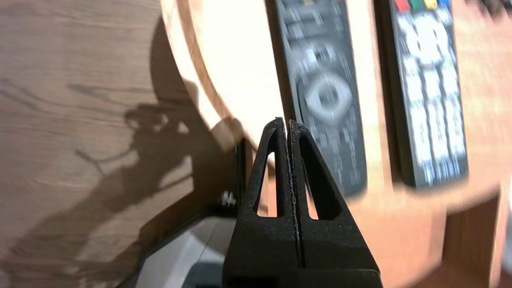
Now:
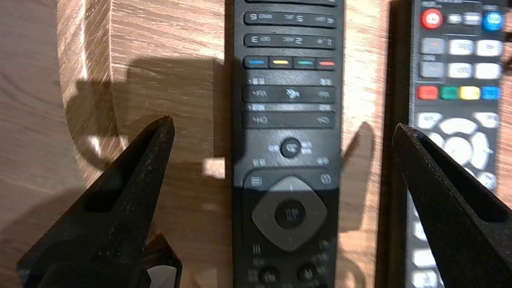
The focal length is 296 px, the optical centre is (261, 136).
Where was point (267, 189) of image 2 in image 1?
[312, 83]
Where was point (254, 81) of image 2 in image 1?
[293, 12]
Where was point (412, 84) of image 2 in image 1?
out of view
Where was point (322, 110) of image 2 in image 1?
[338, 25]
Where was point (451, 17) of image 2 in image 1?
out of view
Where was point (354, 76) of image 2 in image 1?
[352, 3]
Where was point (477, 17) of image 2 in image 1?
out of view
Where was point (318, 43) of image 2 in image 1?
out of view
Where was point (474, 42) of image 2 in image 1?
out of view
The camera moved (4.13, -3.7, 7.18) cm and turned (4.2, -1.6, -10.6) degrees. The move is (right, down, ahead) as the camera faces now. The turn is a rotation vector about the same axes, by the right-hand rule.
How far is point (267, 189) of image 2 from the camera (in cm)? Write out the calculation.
Match in image 1: (312, 83)
Lens distortion: small
Without the rotation = (312, 83) rotated by (-4.2, 1.6, 10.6) degrees = (327, 116)
Disparity in y = 116 - 189 = -73 px
Pixels from centre = 116 - 136 = -20 px
Depth = (focal length * move down - pixels from centre * move ahead) / disparity = (296 * (-3.7) - (-20) * 7.18) / (-73) = (-1095.2 - (-143.6)) / (-73) = -951.6 / (-73) = 13.0 cm
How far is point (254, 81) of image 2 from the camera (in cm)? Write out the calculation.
Match in image 1: (293, 12)
Lens distortion: small
Without the rotation = (293, 12) rotated by (-4.2, 1.6, 10.6) degrees = (320, 45)
Disparity in x = 320 - 254 = 66 px
Pixels from centre = 320 - 261 = 59 px
Depth = (focal length * move right - pixels from centre * move ahead) / disparity = (296 * 4.13 - 59 * 7.18) / 66 = (1222.48 - 423.62) / 66 = 798.86 / 66 = 12.1 cm
